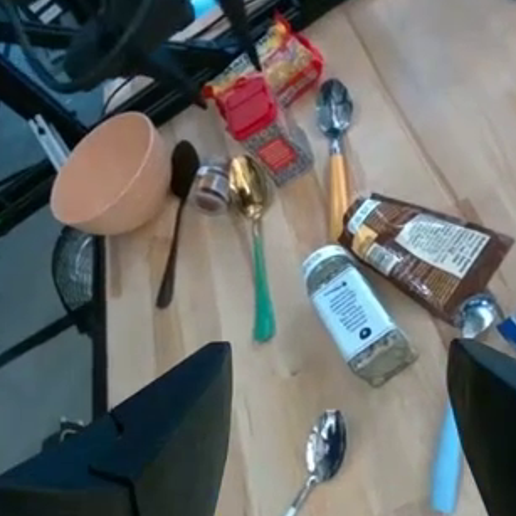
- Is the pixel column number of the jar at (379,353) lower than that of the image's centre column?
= no
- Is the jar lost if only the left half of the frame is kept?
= yes
